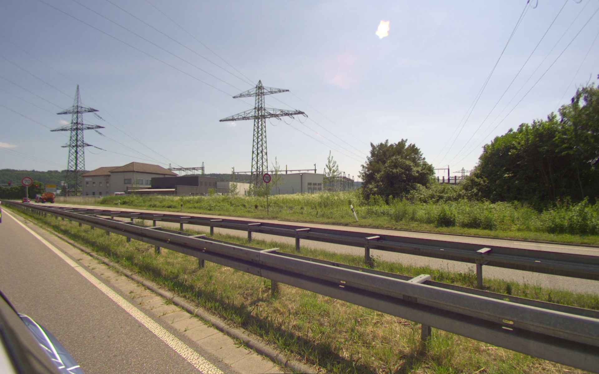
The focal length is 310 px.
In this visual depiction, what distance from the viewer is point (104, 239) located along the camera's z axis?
889 cm

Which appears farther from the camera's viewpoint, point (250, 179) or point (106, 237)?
point (250, 179)

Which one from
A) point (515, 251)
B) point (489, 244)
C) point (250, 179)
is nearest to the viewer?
point (515, 251)

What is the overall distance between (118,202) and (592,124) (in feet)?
207

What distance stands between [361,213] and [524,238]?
9724 mm

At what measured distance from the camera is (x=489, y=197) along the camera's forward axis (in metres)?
20.7

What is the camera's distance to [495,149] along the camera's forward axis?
71.3ft

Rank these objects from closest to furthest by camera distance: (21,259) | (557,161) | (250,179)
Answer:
(21,259) → (557,161) → (250,179)

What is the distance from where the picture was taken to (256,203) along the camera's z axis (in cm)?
2933

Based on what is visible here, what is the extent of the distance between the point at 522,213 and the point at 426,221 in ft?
13.6

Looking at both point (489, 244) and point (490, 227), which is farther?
point (490, 227)

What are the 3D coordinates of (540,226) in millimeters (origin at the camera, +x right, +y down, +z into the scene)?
(10184, 1637, 12924)

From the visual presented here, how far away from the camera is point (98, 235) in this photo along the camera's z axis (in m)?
9.86

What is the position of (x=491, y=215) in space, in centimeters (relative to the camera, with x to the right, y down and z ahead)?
(892, 131, 1414)

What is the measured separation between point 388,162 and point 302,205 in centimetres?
814

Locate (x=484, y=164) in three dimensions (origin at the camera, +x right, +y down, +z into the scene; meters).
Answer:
(13.49, -1.47, 22.11)

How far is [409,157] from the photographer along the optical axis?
1158 inches

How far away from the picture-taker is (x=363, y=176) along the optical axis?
1149 inches

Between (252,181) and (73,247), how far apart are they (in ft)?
170

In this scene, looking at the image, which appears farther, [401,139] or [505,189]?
[401,139]

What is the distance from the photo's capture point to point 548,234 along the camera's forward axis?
12.1 meters

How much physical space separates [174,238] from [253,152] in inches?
2050

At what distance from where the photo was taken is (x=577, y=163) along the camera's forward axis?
18.1m
